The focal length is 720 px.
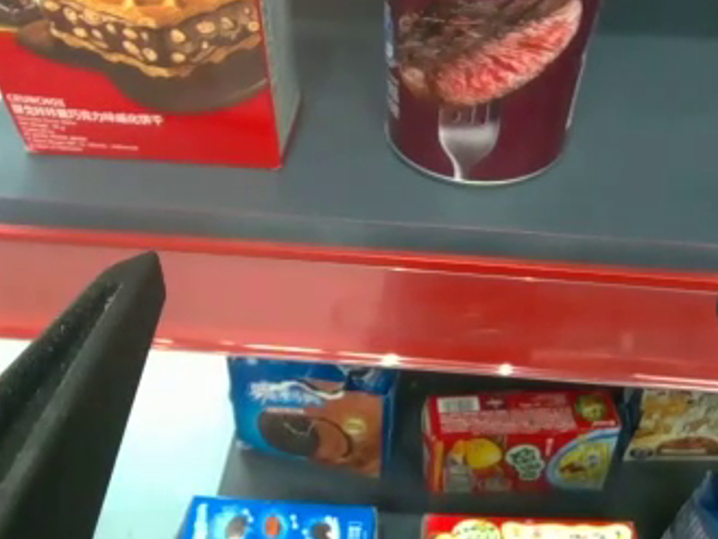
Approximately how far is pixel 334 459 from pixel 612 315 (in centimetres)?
39.1

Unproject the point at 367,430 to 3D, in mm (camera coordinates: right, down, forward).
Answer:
(7, 125, 543)

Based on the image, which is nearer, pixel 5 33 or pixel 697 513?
pixel 5 33

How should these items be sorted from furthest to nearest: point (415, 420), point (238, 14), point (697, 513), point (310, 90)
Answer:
point (415, 420) → point (697, 513) → point (310, 90) → point (238, 14)

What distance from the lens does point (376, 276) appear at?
8.82 inches

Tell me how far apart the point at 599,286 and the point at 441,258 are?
0.048 metres

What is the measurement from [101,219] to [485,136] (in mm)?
126

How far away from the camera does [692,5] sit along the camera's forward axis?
0.311 m

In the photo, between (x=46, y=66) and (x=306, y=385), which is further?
(x=306, y=385)

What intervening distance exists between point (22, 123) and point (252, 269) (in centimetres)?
9.5

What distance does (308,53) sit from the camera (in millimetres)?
297

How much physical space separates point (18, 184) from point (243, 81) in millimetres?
86

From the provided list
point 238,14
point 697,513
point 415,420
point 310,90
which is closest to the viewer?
point 238,14

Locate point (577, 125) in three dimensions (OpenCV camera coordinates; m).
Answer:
(0.077, -0.051, 0.255)

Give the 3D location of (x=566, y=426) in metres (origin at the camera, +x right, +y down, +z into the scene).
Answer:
(0.149, 0.113, 0.503)

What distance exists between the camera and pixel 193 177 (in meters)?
0.244

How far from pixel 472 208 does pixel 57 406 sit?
0.159 metres

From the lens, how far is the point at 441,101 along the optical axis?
219 millimetres

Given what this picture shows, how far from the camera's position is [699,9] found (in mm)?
309

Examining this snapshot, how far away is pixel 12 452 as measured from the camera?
0.088 metres

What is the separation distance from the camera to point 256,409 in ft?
1.829

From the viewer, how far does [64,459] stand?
9.2 centimetres

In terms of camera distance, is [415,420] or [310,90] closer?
[310,90]
